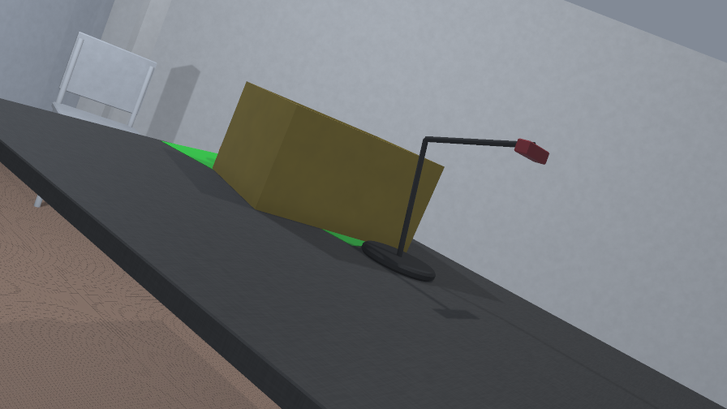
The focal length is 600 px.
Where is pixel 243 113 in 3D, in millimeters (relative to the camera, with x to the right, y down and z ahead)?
(-270, -206, 1361)

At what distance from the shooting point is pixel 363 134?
124.9cm

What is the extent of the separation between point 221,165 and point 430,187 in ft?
1.575

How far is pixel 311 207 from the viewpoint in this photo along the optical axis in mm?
1244

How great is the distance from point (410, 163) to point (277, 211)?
318 millimetres

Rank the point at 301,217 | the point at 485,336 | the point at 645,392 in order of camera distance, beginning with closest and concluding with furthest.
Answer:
the point at 485,336, the point at 645,392, the point at 301,217

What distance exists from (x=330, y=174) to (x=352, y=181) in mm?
56

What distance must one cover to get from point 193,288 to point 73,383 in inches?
50.90

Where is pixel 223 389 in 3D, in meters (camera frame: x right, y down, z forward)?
(-0.468, 0.618, 2.018)

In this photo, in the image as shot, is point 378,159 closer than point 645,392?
No

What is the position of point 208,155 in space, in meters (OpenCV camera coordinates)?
(-0.408, -0.130, 1.593)

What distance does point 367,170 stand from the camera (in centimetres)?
128.2

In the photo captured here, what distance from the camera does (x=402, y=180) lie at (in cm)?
133.5

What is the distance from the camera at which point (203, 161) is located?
1.471m

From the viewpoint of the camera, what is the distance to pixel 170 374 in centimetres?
196.8

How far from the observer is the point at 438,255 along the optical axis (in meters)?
1.589

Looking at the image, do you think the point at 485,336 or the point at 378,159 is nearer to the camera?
the point at 485,336

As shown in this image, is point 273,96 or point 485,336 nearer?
point 485,336

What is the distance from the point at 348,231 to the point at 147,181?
0.444 meters

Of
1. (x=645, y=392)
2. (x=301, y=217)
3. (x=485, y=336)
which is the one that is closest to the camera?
(x=485, y=336)

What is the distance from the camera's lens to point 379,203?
1325 millimetres

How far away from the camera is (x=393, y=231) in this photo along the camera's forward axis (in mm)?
1370

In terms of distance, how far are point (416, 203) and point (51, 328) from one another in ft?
4.327
